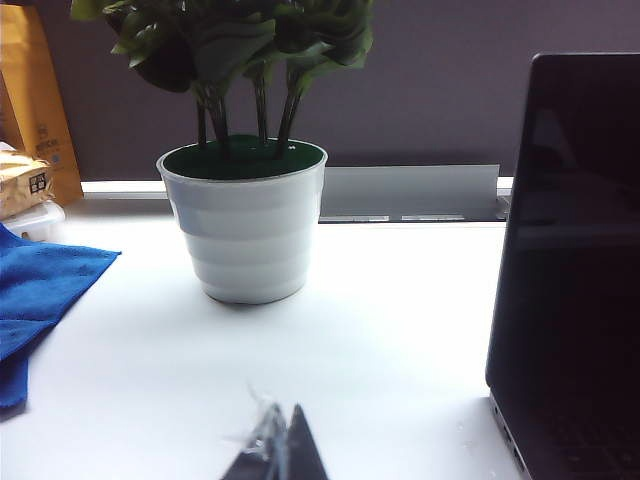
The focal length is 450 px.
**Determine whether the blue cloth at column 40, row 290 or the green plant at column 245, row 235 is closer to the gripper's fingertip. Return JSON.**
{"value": "green plant"}

